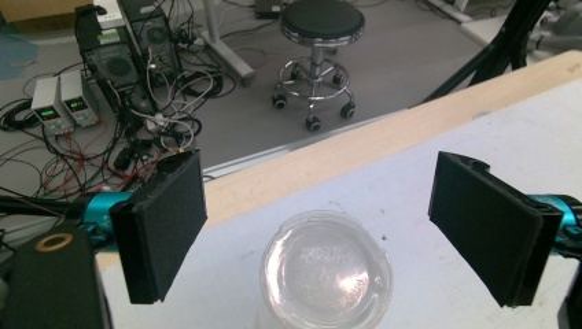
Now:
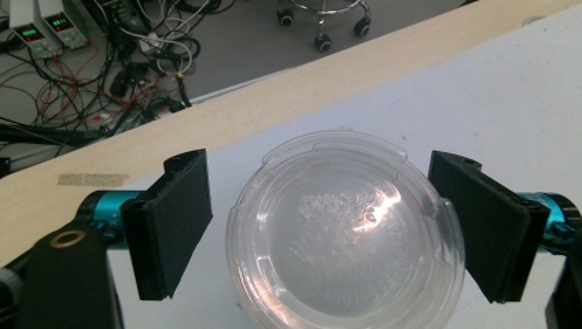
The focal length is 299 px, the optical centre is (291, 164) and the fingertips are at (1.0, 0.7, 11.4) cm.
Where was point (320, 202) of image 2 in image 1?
[313, 252]
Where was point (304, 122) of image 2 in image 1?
[298, 198]
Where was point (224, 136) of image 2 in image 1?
[230, 209]
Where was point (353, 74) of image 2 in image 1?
[338, 158]
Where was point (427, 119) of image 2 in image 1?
[400, 196]
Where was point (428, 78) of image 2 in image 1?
[400, 162]
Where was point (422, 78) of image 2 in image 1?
[394, 162]
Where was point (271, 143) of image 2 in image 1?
[271, 216]
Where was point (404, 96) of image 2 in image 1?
[380, 176]
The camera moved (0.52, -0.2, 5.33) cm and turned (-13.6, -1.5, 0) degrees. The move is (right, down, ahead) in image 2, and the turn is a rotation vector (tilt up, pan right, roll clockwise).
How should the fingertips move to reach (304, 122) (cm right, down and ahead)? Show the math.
In image 1: (298, 198)
Lens distortion: small
Corrected for the turn = (298, 198) rotated by (13.6, 1.5, 0) degrees = (306, 127)
Disparity in y = 127 - 122 = 5 px, too small to triangulate
Depth by eye: about 29.2 cm
Right of the camera = (x - centre x) * depth / focal length = (304 - 291) * 29.2 / 299 = 1.3 cm
Down from the camera = (y - centre y) * depth / focal length = (122 - 164) * 29.2 / 299 = -4.1 cm
Offset = (right, down, depth) - fingertips = (1.3, -4.1, 29.2) - (1.0, 0.7, 11.4) = (0.3, -4.8, 17.8) cm
Would closing now pinch that exact spot? no
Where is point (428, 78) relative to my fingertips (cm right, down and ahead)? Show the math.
In image 1: (400, 162)
Lens distortion: small
Corrected for the turn = (400, 162) rotated by (13.6, 1.5, 0) degrees = (412, 89)
Disparity in x = 412 - 428 = -16 px
Pixels from centre = 412 - 291 = 121 px
Depth = (focal length * move right - pixels from centre * move ahead) / disparity = (299 * 0.52 - 121 * 5.33) / (-16) = (155.48 - 644.93) / (-16) = -489.45 / (-16) = 30.6 cm
Right of the camera: about 14.2 cm
Down from the camera: about -8.9 cm
Offset = (right, down, depth) - fingertips = (14.2, -8.9, 30.6) - (1.0, 0.7, 11.4) = (13.2, -9.6, 19.2) cm
Would closing now pinch that exact spot? no
